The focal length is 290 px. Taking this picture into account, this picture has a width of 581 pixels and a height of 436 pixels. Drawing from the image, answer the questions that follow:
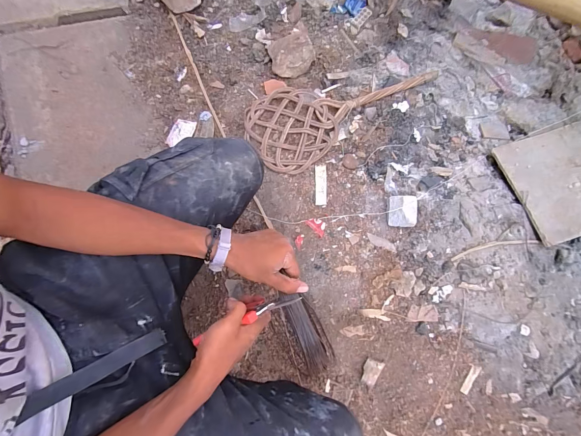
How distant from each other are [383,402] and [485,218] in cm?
48.9

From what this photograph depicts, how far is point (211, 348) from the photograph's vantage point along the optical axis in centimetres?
36.4

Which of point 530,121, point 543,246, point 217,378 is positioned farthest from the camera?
point 530,121

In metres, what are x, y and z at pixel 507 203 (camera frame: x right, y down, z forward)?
(0.535, -0.036, 0.710)

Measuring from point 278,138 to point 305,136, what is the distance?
7.2 centimetres

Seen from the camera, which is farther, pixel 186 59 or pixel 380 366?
pixel 186 59

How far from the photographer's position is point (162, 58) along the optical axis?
2.678 ft

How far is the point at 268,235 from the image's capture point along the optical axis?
0.43 metres

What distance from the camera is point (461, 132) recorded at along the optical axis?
0.79 metres

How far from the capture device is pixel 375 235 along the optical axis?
70.5 cm

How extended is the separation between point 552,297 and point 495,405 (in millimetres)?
278

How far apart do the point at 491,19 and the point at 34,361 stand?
126.0 centimetres

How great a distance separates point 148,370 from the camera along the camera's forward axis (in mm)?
380

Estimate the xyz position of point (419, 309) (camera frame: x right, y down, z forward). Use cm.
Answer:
(29.0, 20.6, 64.8)

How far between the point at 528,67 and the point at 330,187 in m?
0.70

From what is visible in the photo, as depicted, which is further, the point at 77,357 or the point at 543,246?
the point at 543,246

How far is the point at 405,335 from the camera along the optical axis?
643mm

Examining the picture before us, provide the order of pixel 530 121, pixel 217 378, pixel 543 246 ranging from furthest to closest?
1. pixel 530 121
2. pixel 543 246
3. pixel 217 378

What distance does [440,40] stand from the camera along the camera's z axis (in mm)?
860

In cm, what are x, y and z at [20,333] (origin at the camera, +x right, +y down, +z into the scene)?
(-28.7, 12.3, 30.7)

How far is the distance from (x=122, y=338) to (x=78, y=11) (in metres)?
0.95

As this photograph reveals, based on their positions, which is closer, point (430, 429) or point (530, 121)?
point (430, 429)

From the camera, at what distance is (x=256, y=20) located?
2.738 ft
